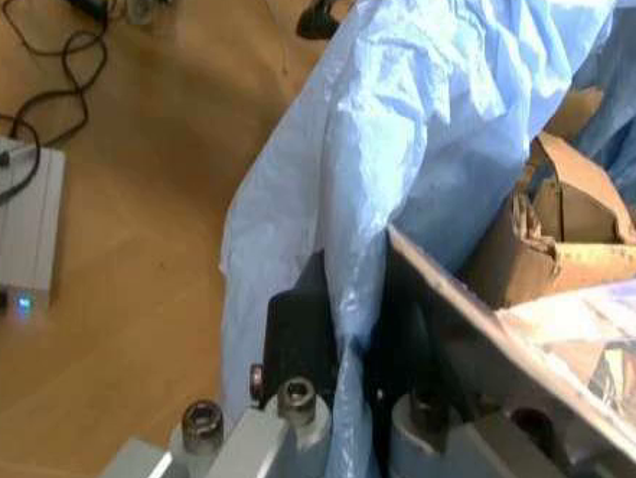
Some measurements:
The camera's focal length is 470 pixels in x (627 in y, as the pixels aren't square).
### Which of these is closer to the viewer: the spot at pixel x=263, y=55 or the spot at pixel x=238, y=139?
the spot at pixel x=238, y=139

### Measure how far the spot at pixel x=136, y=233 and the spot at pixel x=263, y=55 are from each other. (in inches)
26.8 inches

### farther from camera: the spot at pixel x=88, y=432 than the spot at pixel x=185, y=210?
no

